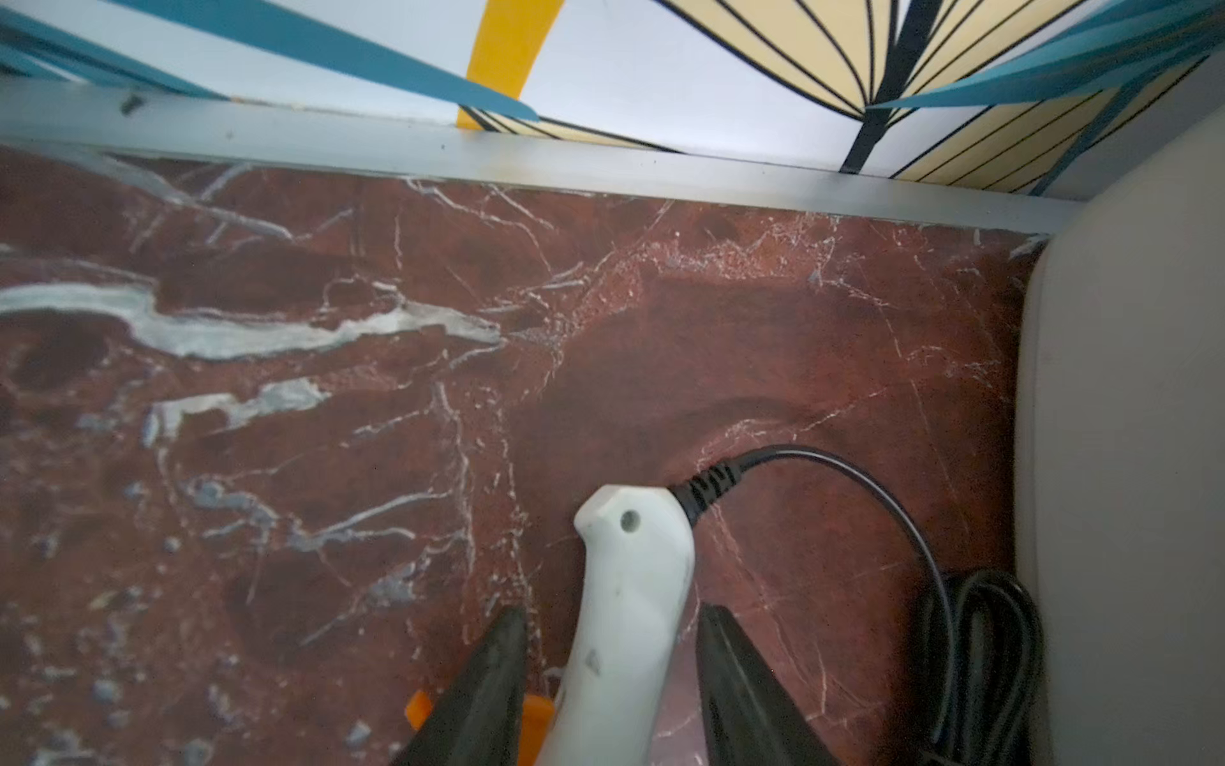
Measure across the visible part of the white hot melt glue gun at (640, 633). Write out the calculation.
Actual size: about 2.2 cm
Edges: (577, 623), (677, 639)
Size in pixels = sqrt((677 - 577)^2 + (639 - 623)^2) = 101 px
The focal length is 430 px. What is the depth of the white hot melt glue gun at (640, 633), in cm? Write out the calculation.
Depth = focal length * actual size / size in pixels = 430 * 2.2 / 101 = 9.4 cm
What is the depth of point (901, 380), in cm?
15.2
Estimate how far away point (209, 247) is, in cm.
11.4
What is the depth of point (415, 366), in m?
0.118
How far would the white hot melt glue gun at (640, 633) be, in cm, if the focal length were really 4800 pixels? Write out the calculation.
Depth = focal length * actual size / size in pixels = 4800 * 2.2 / 101 = 104.6 cm
